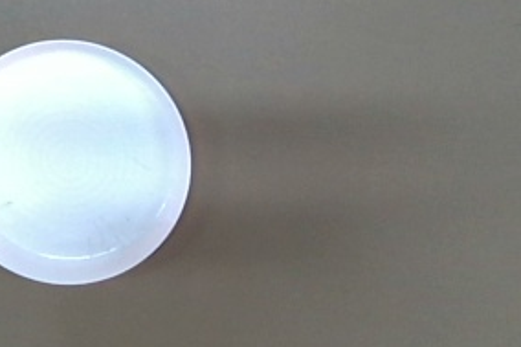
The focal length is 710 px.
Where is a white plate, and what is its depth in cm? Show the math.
Pixel: (66, 147)
Edge pixels: (66, 41), (66, 283)
Apparent size = 283 - 41 = 242 px
Real size ≈ 18.2 cm
Distance = focal length * real size / apparent size = 710 * 18.2 / 242 = 53.4 cm
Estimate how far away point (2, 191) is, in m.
0.541
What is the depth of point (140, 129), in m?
0.531
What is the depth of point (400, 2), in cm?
51.7
